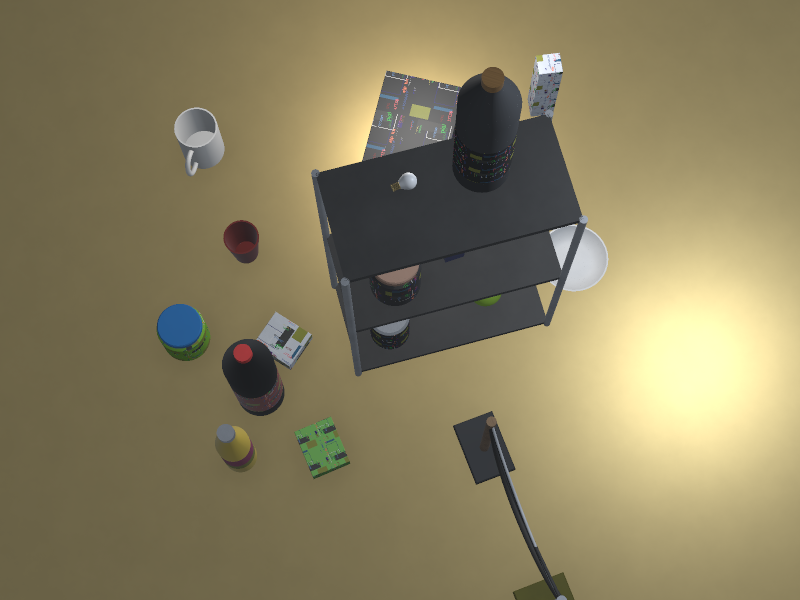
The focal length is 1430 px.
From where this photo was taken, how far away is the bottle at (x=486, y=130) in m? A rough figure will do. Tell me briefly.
It's roughly 1.9 m from the lens.
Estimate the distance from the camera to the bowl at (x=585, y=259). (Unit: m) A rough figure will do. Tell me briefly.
Roughly 2.7 m.
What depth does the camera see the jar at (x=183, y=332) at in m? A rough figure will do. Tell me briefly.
It's roughly 2.6 m from the lens.
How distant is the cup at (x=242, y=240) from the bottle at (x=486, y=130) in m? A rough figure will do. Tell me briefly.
Around 0.9 m, point to point.
